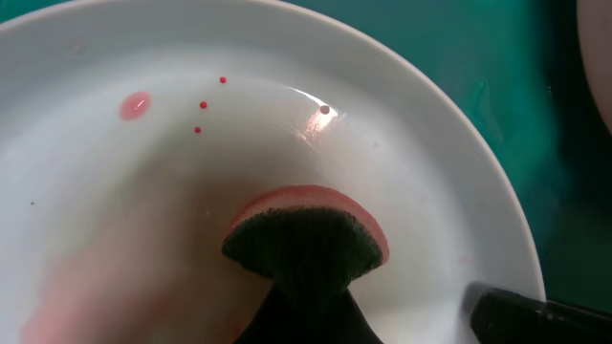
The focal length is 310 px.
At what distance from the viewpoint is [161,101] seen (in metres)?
0.084

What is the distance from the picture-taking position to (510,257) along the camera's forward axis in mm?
93

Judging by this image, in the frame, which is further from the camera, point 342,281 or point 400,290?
point 400,290

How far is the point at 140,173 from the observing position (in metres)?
0.086

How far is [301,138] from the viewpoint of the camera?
3.49 inches

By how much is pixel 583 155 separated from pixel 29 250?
178 mm

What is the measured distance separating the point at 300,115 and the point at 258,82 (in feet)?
0.048

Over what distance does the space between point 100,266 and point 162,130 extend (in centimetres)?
4.2

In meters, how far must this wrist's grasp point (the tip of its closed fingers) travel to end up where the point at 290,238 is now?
0.033

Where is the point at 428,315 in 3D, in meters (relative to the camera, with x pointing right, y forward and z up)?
(0.038, 0.095, -0.044)

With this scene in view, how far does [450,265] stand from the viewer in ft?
0.316

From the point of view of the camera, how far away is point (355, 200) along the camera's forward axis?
9.1 centimetres

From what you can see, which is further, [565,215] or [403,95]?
[565,215]

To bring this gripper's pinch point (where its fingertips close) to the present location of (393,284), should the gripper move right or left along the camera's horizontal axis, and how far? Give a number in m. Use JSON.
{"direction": "right", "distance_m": 0.027}

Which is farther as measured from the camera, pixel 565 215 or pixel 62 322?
pixel 565 215

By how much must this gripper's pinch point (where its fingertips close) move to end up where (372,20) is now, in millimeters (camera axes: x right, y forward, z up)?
(21, 2, 82)

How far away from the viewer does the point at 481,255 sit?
95mm

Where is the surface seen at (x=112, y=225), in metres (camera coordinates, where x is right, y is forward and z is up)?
(-0.054, 0.086, -0.015)

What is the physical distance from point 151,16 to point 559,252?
149 millimetres

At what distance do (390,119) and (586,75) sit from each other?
78 millimetres

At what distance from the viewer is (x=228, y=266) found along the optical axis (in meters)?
0.090

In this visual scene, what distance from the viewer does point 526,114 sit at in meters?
0.105

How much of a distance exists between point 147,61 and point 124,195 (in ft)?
0.123

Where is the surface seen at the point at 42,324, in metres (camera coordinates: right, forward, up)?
(-0.073, 0.085, -0.042)
